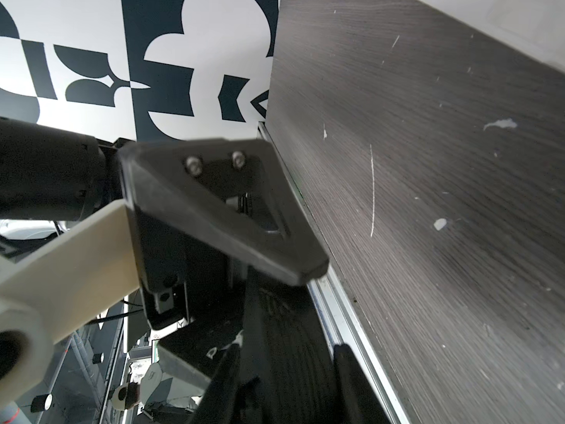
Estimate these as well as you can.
The surface at (345, 229) sits 27.5 cm from the camera.
Of the surface at (385, 108) and the surface at (250, 86), the one with the larger depth is the surface at (250, 86).
The distance from the camera to the surface at (107, 300) is 13.2 cm.
